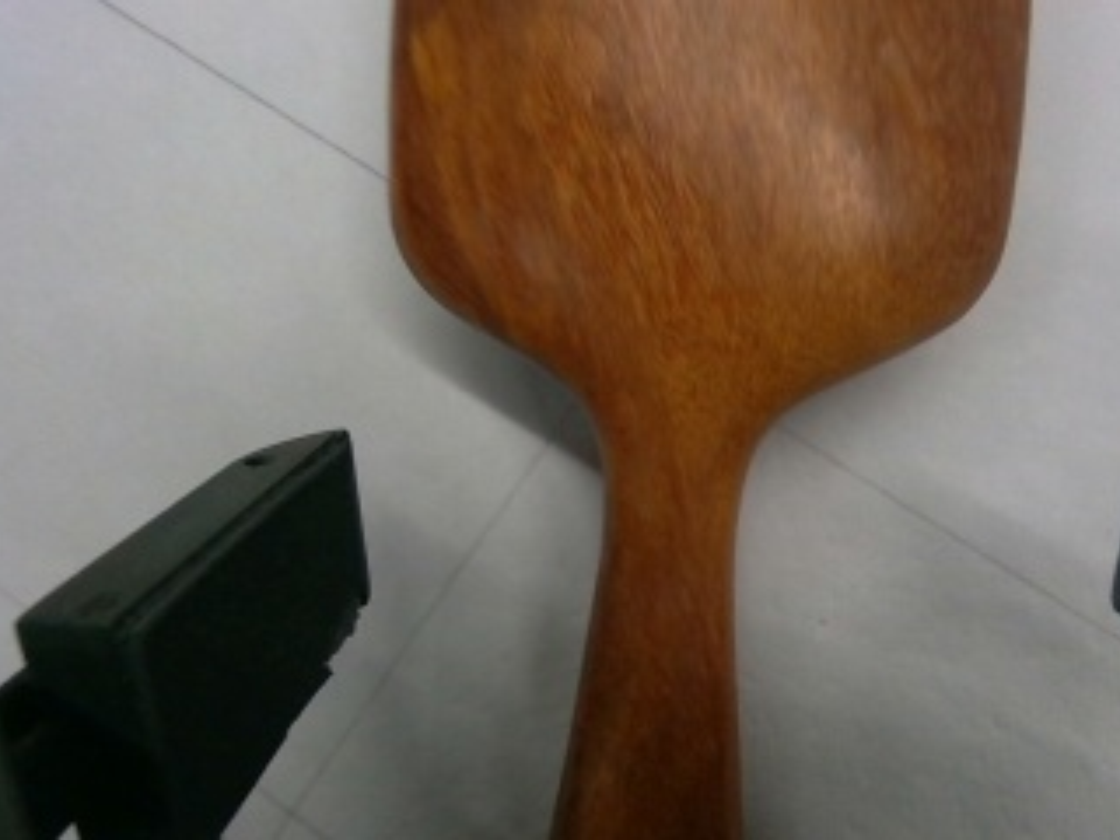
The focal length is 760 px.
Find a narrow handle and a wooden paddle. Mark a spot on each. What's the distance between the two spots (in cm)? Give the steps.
Narrow handle: pixel (649, 785), depth ≈ 8.1 cm
Wooden paddle: pixel (701, 176), depth ≈ 9.0 cm
Offset in the image plane ≈ 6.8 cm
Depth offset = 9.0 - 8.1 = 0.9 cm
Total distance = sqrt(offset in the image plane^2 + depth offset^2) = sqrt(6.8^2 + 0.9^2) = 6.9 cm
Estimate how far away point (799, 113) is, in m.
0.089
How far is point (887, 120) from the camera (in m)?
0.090
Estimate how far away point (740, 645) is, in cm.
12.0
